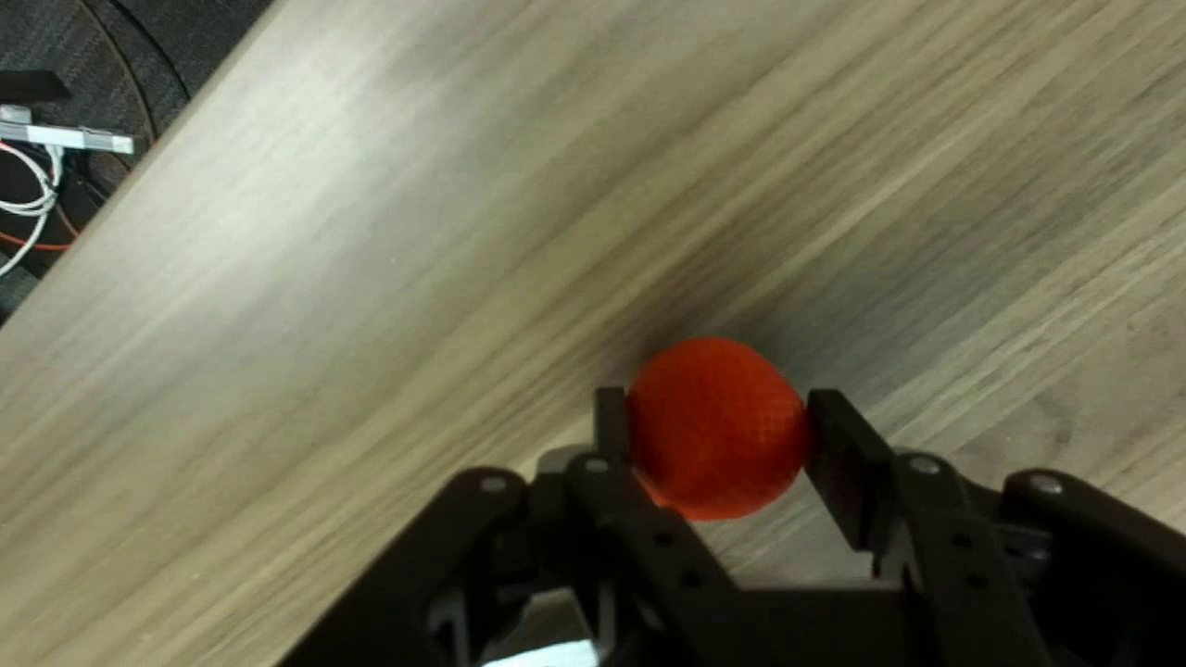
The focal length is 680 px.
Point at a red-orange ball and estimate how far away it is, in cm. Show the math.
Location: (718, 415)
Opposite edges: (711, 338), (726, 518)
Apparent size = √((726 - 711)² + (518 - 338)²) = 181 px
Actual size ≈ 4.1 cm
Depth = focal length × actual size / apparent size = 680 × 4.1 / 181 = 15.4 cm
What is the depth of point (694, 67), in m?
0.157
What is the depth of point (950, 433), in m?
0.196
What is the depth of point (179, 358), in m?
0.183
